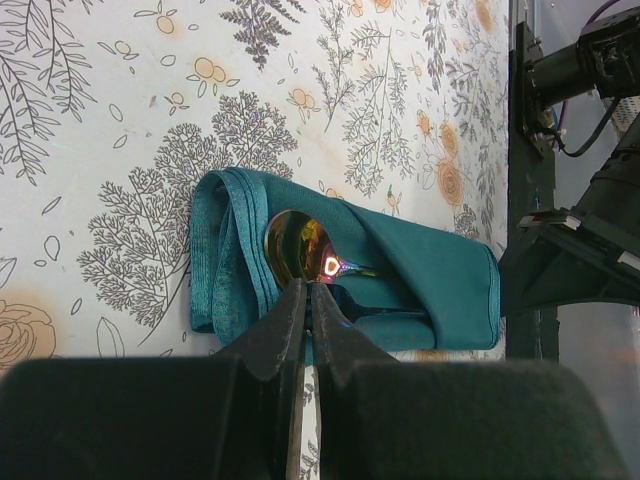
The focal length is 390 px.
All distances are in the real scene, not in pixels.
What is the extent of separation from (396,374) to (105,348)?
0.14 m

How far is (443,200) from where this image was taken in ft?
1.05

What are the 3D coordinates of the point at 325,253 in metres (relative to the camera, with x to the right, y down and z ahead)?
(0.006, 0.005, 0.191)

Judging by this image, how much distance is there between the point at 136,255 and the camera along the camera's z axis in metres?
0.15

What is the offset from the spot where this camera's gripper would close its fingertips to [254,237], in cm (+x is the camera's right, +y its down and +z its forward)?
(-2.2, -2.0, 0.9)

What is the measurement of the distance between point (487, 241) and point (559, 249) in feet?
0.27

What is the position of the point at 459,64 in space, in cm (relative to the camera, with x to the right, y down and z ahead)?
(14.6, -17.7, 38.5)

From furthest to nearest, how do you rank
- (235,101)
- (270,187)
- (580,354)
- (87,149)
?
1. (580,354)
2. (235,101)
3. (270,187)
4. (87,149)

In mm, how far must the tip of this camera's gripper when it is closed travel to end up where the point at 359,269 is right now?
73

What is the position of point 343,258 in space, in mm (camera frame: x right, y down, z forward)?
(17, 8, 212)

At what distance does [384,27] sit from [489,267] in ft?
0.66

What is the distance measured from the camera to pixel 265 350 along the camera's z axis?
0.08 m

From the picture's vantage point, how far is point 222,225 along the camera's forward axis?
0.539 ft

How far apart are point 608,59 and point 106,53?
506 millimetres

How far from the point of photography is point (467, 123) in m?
0.37

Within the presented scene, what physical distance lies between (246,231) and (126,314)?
0.06m

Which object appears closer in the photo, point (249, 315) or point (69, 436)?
point (69, 436)

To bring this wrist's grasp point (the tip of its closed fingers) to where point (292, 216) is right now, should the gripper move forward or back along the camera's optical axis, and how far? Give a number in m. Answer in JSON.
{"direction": "forward", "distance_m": 0.027}

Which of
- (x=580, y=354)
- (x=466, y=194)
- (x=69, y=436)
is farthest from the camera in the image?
(x=580, y=354)

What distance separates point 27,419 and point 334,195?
0.692 feet

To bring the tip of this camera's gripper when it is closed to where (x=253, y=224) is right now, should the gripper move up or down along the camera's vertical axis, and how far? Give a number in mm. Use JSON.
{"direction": "up", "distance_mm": 26}

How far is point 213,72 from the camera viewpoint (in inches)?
7.56

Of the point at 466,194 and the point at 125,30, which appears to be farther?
the point at 466,194

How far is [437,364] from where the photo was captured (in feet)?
0.11

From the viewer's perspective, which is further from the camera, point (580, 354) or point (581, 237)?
point (580, 354)

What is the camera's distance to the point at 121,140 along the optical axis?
157mm

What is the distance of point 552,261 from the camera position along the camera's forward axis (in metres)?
0.28
